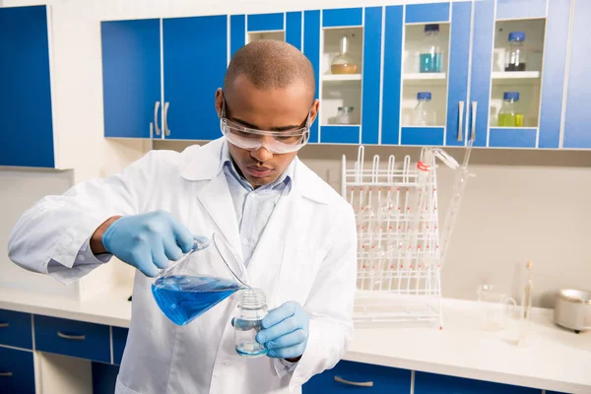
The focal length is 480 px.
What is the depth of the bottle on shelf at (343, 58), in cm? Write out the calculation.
Edges: (343, 35), (343, 74)
Actual size ≈ 17.6 cm
Size in pixels = 74 - 35 = 39 px
Distance from the camera = focal length * actual size / size in pixels = 480 * 17.6 / 39 = 216.6 cm
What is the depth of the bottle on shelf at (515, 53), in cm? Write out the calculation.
Edges: (515, 31), (515, 71)
Actual size ≈ 16.7 cm
Size in pixels = 71 - 31 = 40 px
Distance from the camera = focal length * actual size / size in pixels = 480 * 16.7 / 40 = 200.4 cm
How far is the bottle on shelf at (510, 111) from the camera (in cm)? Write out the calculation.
Edges: (510, 91), (510, 126)
Actual size ≈ 14.9 cm
Size in pixels = 126 - 91 = 35 px
Distance from the camera = focal length * actual size / size in pixels = 480 * 14.9 / 35 = 204.3 cm
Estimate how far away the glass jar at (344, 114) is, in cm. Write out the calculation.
Edges: (344, 105), (344, 124)
Actual size ≈ 8.6 cm
Size in pixels = 124 - 105 = 19 px
Distance from the camera = focal length * actual size / size in pixels = 480 * 8.6 / 19 = 217.3 cm
